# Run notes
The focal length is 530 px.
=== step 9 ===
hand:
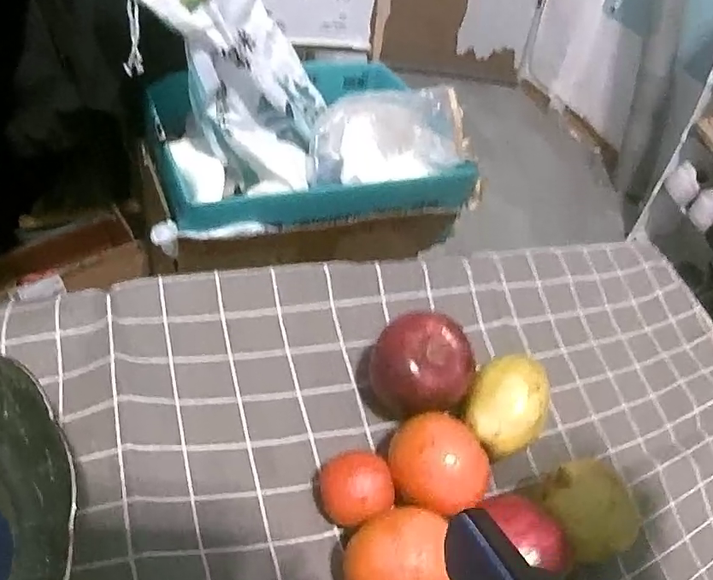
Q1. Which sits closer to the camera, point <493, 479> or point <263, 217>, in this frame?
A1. point <493, 479>

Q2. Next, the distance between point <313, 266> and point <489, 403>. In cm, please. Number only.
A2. 16.1

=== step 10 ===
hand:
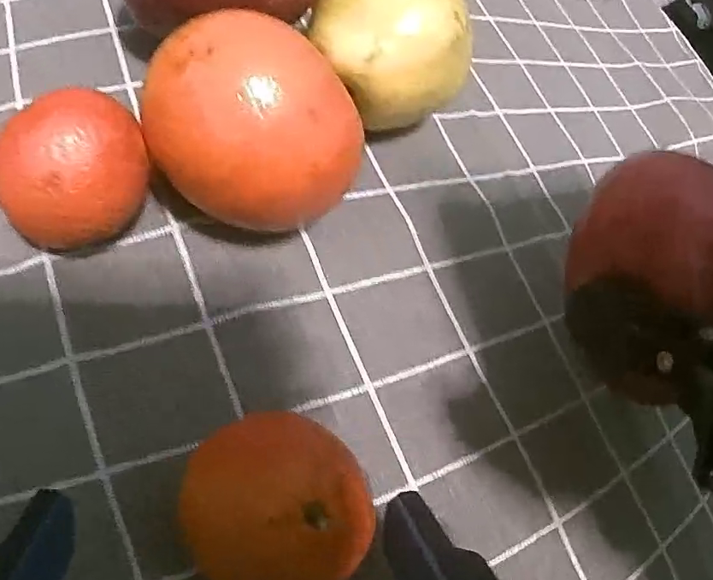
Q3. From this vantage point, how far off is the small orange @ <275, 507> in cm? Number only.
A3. 9.3

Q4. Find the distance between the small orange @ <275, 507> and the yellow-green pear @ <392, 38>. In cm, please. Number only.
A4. 14.0

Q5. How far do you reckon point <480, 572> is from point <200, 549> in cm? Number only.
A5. 5.6

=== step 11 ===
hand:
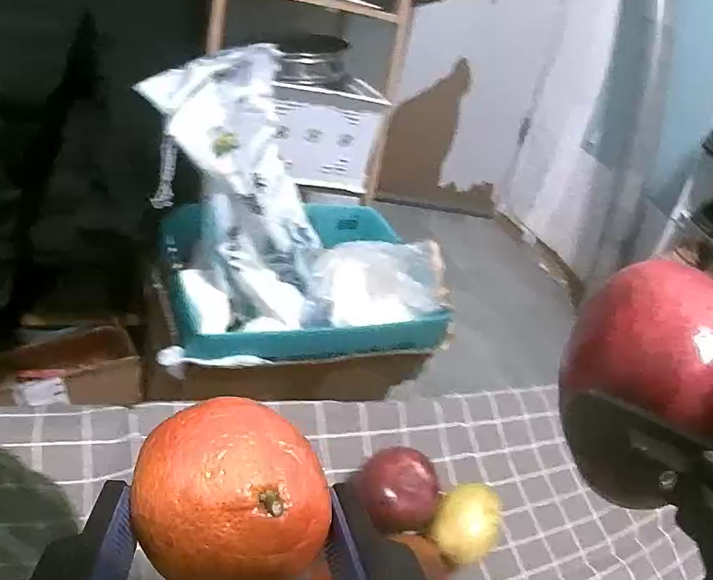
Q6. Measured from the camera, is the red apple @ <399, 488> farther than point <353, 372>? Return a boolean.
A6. false

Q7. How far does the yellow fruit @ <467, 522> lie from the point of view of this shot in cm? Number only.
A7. 36.7

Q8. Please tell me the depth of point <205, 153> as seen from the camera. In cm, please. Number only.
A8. 52.0

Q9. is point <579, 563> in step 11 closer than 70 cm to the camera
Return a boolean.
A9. true

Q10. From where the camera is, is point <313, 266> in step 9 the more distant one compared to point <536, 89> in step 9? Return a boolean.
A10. false

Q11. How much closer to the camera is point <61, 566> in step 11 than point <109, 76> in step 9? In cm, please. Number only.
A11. 42.4

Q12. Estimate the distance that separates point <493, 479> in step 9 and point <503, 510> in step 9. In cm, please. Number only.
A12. 8.2

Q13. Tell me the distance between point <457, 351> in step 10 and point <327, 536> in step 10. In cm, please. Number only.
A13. 9.1

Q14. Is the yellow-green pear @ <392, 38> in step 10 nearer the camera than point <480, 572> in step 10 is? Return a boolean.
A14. false

